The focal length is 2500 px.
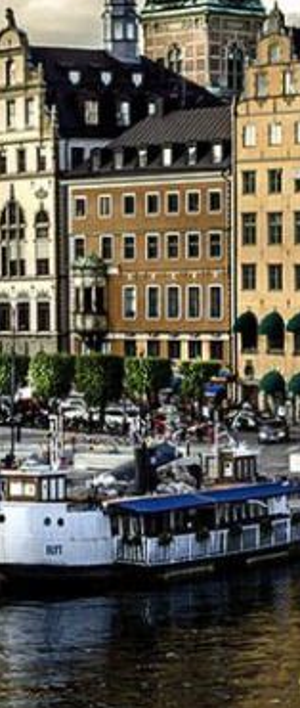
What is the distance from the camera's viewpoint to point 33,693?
72.8 metres

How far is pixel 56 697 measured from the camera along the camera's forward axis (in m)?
72.0

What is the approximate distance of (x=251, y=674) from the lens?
7493cm

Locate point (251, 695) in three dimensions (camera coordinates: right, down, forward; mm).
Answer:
(2881, 9707, 71435)

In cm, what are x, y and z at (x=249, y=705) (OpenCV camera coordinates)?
(276, 976, 6987)

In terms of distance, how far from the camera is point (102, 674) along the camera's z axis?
75987 mm

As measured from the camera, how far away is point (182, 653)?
79615 millimetres

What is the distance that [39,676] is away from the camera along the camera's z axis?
75.9 m

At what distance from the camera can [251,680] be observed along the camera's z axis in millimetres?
73933

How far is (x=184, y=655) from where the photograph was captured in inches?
3117

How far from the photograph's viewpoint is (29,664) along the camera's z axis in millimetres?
78169
